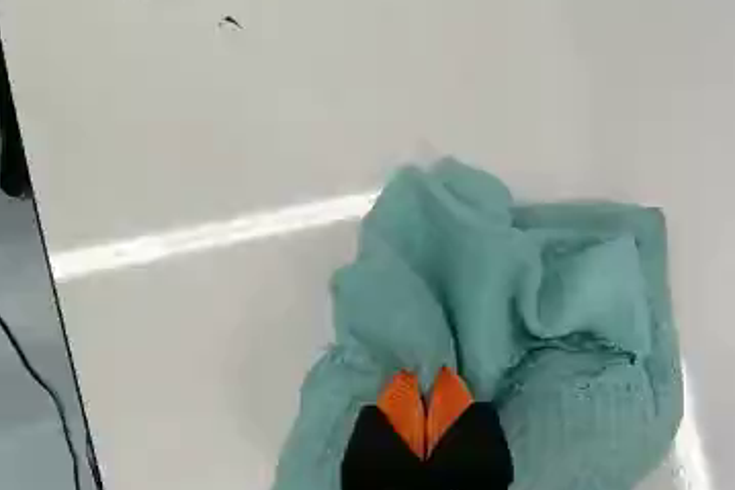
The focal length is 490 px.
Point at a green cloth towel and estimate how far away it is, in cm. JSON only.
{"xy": [539, 300], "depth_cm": 19.9}
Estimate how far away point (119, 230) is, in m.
0.25
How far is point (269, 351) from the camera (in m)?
0.25
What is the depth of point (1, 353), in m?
1.03
